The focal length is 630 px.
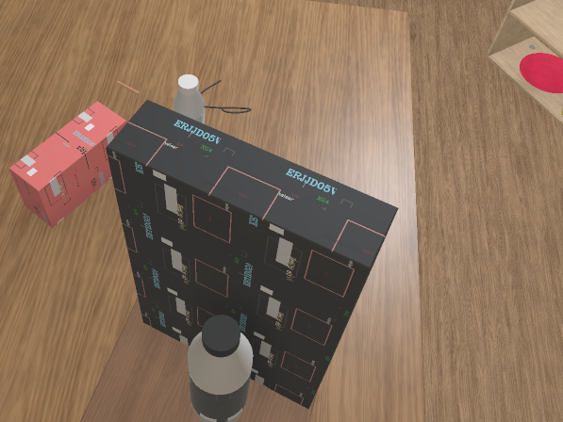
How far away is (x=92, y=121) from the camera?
0.930 m

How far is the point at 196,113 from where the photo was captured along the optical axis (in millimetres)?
956

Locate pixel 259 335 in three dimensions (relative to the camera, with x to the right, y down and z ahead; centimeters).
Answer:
(-1.9, 10.7, 54.2)

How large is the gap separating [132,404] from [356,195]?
33.9 centimetres

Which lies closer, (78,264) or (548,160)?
(78,264)

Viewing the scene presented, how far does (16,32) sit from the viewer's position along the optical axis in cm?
115.5

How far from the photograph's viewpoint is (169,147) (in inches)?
16.67

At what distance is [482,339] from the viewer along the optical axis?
6.161ft

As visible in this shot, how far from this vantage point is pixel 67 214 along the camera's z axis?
3.100 ft

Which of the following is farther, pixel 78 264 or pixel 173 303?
pixel 78 264

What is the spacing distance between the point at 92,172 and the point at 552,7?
2064 mm

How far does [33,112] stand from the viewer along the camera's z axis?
3.453 ft

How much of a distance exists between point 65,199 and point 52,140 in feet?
0.286

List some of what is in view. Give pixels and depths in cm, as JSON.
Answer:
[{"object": "box", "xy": [242, 243], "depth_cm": 43.3}, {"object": "bottle", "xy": [219, 371], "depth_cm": 50.3}]

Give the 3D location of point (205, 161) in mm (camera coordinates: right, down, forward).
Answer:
(-51, -33, 420)

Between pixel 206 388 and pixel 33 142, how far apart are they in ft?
2.157

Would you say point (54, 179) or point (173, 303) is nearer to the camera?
point (173, 303)

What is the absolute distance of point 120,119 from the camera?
3.074ft
